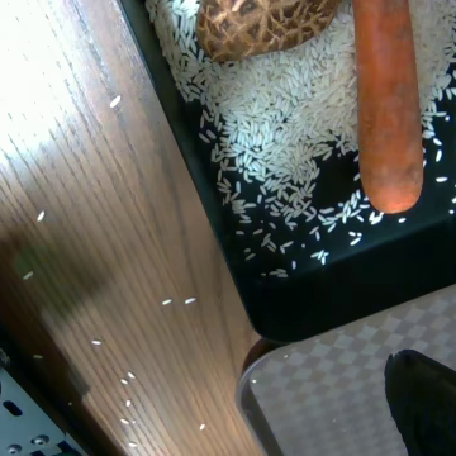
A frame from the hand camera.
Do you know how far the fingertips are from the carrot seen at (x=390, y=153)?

148 mm

